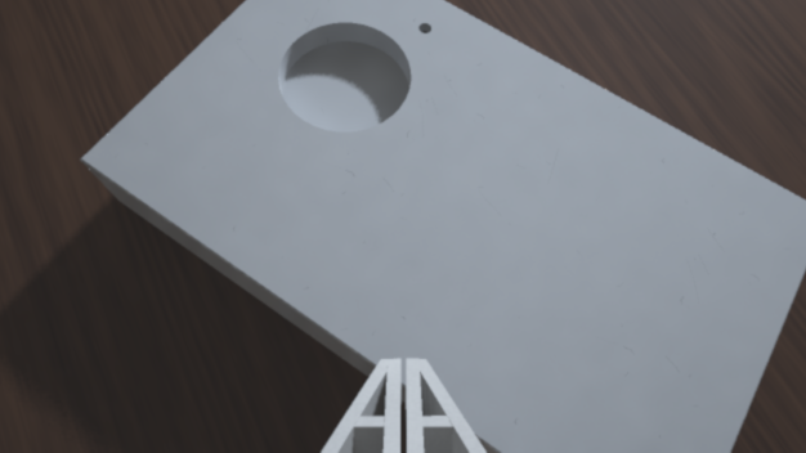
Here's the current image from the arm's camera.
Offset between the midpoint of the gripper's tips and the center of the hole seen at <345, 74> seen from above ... 9.7 cm
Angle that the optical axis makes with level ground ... 68°
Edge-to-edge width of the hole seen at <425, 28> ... 0.4 cm
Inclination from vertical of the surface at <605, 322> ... 90°
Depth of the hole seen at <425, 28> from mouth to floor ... 0.4 cm
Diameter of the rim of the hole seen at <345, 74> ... 4.1 cm
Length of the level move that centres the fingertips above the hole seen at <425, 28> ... 11.5 cm
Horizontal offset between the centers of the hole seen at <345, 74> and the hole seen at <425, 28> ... 3.2 cm
